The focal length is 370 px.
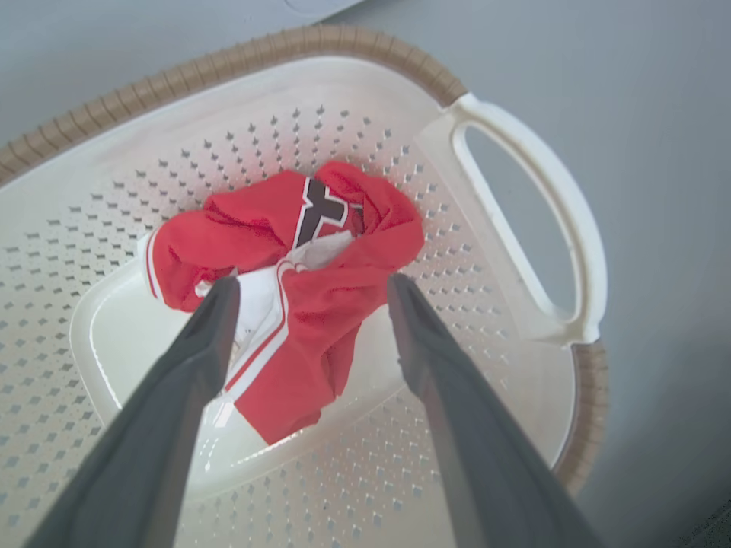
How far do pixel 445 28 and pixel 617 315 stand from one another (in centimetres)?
29.1

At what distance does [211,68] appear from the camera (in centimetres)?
14.5

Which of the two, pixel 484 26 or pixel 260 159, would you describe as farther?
pixel 484 26

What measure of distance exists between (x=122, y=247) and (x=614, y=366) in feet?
1.349

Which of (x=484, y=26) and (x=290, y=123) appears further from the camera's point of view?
(x=484, y=26)

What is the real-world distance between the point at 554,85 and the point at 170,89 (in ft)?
1.060

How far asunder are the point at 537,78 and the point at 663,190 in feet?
0.497

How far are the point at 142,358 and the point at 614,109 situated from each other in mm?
449

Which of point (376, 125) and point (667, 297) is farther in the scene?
point (667, 297)

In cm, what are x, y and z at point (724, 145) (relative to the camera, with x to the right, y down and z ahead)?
(33.0, -11.8, 36.4)

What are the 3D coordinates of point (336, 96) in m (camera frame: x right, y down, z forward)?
(-0.015, -0.091, 0.189)

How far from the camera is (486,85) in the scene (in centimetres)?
32.7

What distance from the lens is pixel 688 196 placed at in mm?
359

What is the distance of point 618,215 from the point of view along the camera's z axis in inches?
13.73

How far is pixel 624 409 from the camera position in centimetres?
35.7

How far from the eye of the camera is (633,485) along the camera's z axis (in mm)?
364

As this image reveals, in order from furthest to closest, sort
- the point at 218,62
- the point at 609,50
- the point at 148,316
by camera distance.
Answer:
the point at 609,50
the point at 148,316
the point at 218,62

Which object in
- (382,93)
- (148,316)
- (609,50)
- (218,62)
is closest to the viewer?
(218,62)

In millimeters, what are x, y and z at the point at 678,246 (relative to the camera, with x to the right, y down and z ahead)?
(278, -25, 359)

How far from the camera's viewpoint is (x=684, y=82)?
0.357 m

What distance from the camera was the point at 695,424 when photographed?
1.216 ft

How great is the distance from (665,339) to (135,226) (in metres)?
0.445

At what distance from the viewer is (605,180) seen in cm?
34.6
